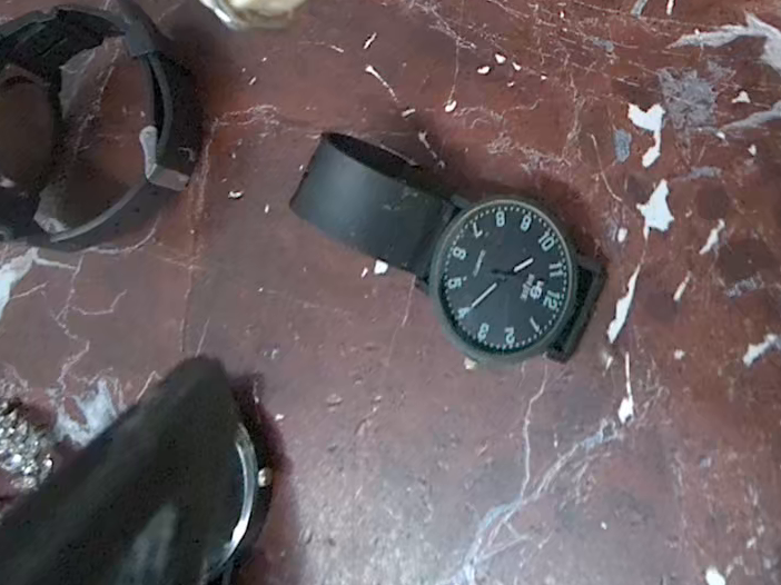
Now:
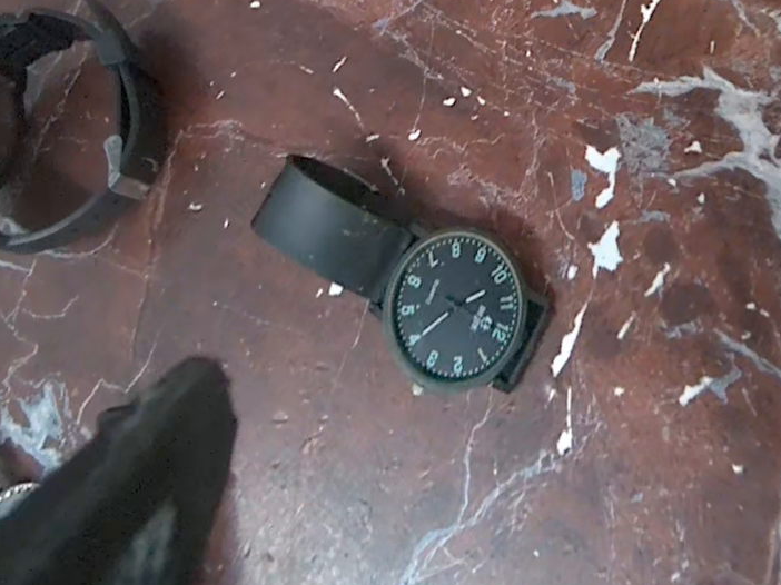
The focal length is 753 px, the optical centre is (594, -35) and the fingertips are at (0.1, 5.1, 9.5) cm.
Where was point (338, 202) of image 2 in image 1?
[377, 178]
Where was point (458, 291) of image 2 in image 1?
[505, 261]
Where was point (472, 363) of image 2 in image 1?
[524, 333]
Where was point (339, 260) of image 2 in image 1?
[383, 237]
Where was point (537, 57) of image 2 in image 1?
[572, 17]
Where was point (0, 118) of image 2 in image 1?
[37, 118]
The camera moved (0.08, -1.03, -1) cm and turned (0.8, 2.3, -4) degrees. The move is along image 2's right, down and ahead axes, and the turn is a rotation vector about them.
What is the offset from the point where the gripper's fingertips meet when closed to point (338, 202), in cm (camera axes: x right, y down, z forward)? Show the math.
Match in image 1: (377, 178)
Lens distortion: small
Without the rotation = (377, 178) rotated by (-0.8, -2.3, 4) degrees = (328, 175)
Shift in y = 175 - 202 = -27 px
Pixels from centre = 175 - (-35) = 210 px
Depth = (focal length · move down - pixels from centre · move ahead) / shift = (753 · (-1.03) - 210 · (-1)) / (-27) = (-775.59 - (-210)) / (-27) = -565.59 / (-27) = 20.9 cm
Right of the camera ≈ -7.1 cm
Down from the camera ≈ 6.2 cm
Offset = (right, down, depth) - fingertips = (-7.1, 6.2, 20.9) - (0.1, 5.1, 9.5) = (-7.2, 1.1, 11.4) cm
If I closed now, would that point be between the fingertips? no
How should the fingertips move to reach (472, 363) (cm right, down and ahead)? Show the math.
Match in image 1: (524, 333)
Lens distortion: small, but non-square pixels can throw off triangulation
Estimated depth ≈ 20.8 cm
Right of the camera ≈ -3.4 cm
Down from the camera ≈ 10.3 cm
Offset = (right, down, depth) - fingertips = (-3.4, 10.3, 20.8) - (0.1, 5.1, 9.5) = (-3.5, 5.2, 11.3) cm
If I closed now, would that point be between the fingertips? no
